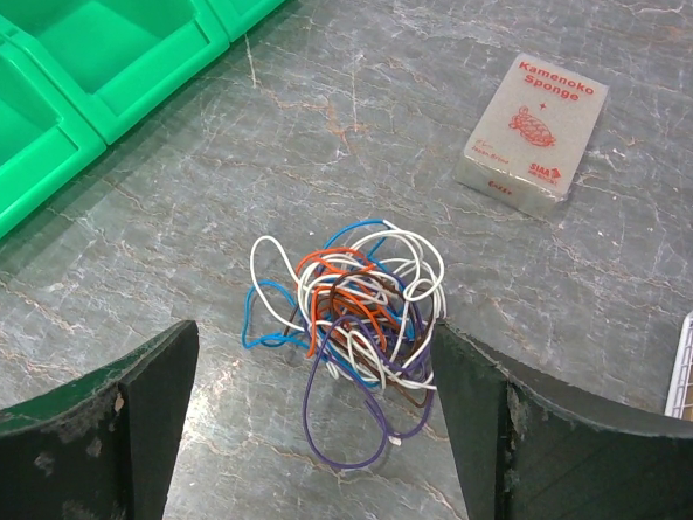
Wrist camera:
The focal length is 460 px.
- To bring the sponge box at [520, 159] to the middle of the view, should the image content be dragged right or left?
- Left
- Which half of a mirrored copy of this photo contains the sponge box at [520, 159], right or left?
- Left
